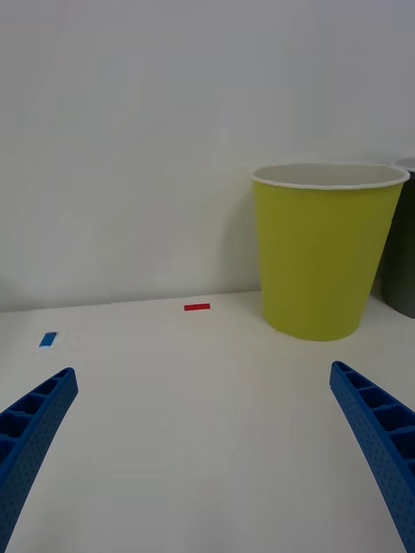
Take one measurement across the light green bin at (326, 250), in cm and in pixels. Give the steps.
True size ≈ 28.0 cm
Opposite edges: (331, 163), (331, 340)
Size in pixels = 340 - 163 = 177 px
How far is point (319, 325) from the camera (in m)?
0.483
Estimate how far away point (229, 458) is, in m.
0.331
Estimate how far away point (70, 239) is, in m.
0.577
